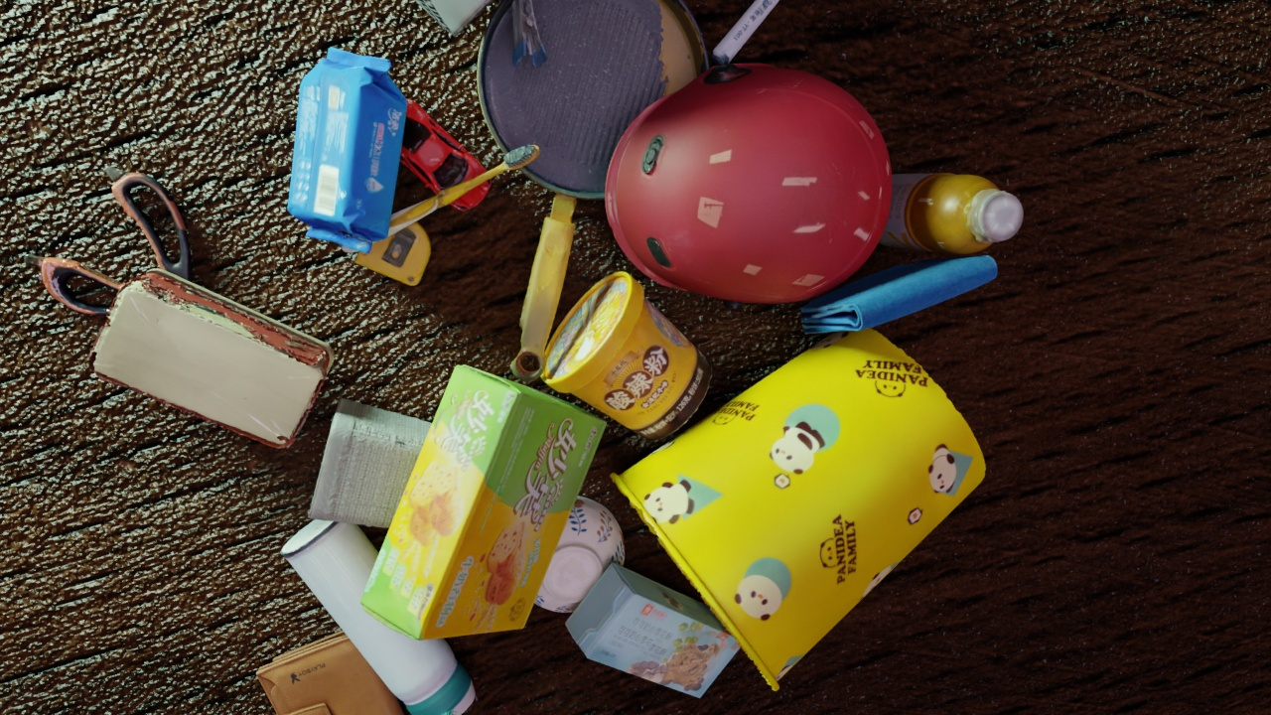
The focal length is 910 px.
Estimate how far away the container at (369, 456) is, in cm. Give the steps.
Opposite edges: (384, 410), (354, 524)
Real size ≈ 10.4 cm
Size in pixels = sqrt((384 - 354)^2 + (524 - 410)^2) = 118 px
Distance = focal length * real size / size in pixels = 910 * 10.4 / 118 = 80.2 cm
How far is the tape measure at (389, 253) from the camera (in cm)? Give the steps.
Opposite edges: (357, 264), (424, 229)
Real size ≈ 6.6 cm
Size in pixels = sqrt((424 - 357)^2 + (264 - 229)^2) = 76 px
Distance = focal length * real size / size in pixels = 910 * 6.6 / 76 = 79.0 cm
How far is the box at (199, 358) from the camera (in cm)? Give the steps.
Opposite edges: (109, 311), (316, 398)
Real size ≈ 18.4 cm
Size in pixels = sqrt((316 - 109)^2 + (398 - 311)^2) = 225 px
Distance = focal length * real size / size in pixels = 910 * 18.4 / 225 = 74.4 cm
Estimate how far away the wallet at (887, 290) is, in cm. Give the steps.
Opposite edges: (802, 326), (992, 258)
Real size ≈ 16.8 cm
Size in pixels = sqrt((992 - 802)^2 + (326 - 258)^2) = 202 px
Distance = focal length * real size / size in pixels = 910 * 16.8 / 202 = 75.7 cm
